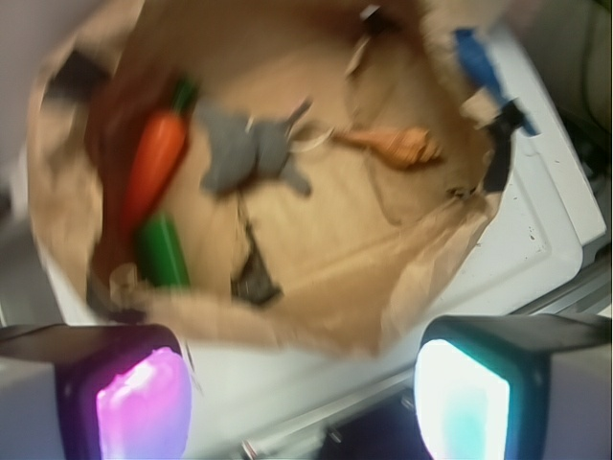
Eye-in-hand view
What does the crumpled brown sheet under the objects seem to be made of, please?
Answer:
It seems to be made of brown paper.
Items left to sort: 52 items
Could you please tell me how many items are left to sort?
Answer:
52 items are left.
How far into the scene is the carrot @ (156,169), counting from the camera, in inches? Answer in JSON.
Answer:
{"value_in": 9.3}
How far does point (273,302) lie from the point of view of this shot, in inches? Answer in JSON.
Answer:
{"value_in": 9.4}
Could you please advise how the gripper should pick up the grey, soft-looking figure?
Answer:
Gently, around its middle.
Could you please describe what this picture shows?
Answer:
It is a slightly blurry view from a gripper, with two glowing jaw tips at the bottom, looking down at crumpled brown paper holding several small objects, including a toy-like carrot, a grey soft-looking figure and a green cylindrical item.
